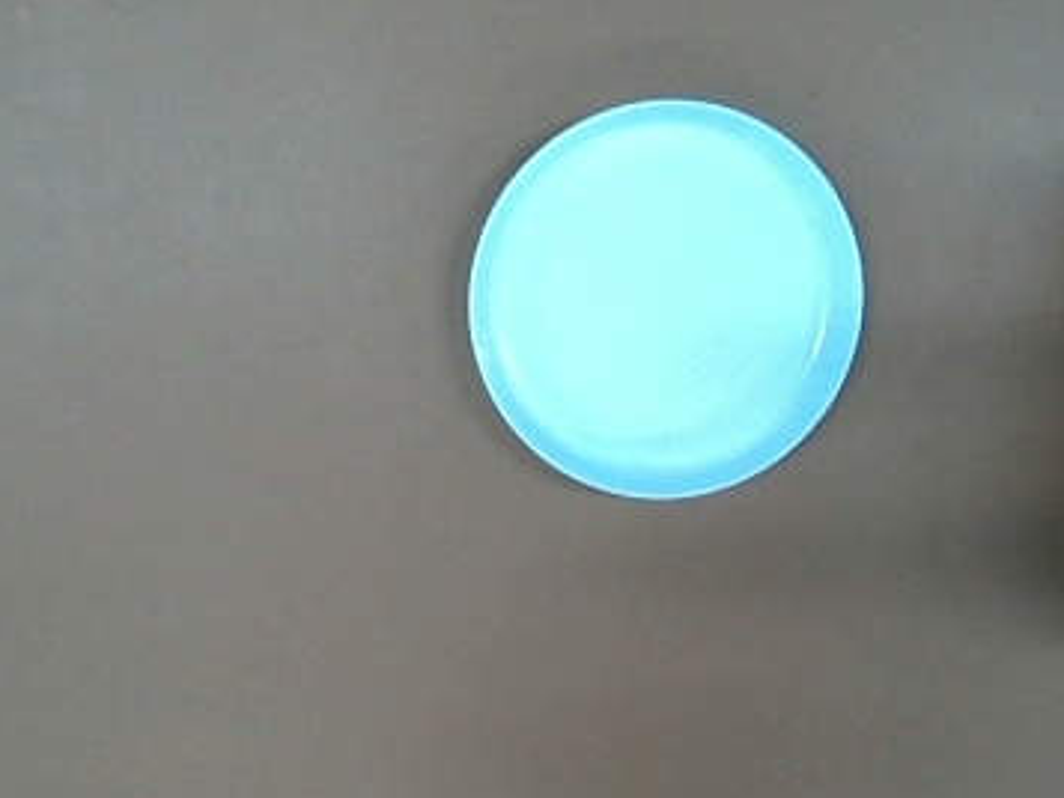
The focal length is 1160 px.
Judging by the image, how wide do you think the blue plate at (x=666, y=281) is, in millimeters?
Around 185 millimeters across.
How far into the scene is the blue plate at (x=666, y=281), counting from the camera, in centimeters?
Close to 55.9 centimeters.
